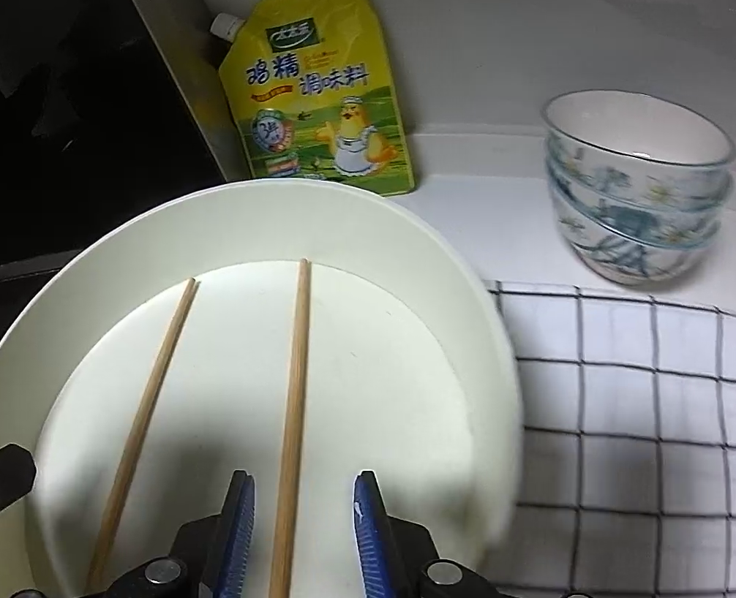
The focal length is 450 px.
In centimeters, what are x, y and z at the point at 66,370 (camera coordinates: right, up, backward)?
(-20.3, -4.1, -25.4)

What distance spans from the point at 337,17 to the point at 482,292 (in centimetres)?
23.5

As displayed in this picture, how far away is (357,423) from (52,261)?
409 mm

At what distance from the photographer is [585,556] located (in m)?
0.165

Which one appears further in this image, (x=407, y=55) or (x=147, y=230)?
(x=407, y=55)

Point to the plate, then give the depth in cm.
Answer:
[445, 295], 19.9 cm

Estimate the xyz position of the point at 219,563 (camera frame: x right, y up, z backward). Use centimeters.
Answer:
(-2.7, -4.8, -6.9)

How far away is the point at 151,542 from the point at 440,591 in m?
0.175

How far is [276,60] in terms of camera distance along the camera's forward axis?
296 mm

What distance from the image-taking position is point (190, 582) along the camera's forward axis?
0.063 m

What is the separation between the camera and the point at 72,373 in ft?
0.843

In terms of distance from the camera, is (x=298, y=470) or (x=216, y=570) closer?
(x=216, y=570)

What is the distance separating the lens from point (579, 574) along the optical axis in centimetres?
16.0

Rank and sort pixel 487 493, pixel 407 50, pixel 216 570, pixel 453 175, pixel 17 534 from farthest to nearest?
1. pixel 453 175
2. pixel 407 50
3. pixel 17 534
4. pixel 487 493
5. pixel 216 570

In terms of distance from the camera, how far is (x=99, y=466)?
0.208 meters

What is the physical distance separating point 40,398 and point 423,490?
0.247 m

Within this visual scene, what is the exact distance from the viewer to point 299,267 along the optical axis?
273 mm

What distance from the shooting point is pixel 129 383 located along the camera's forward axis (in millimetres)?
243
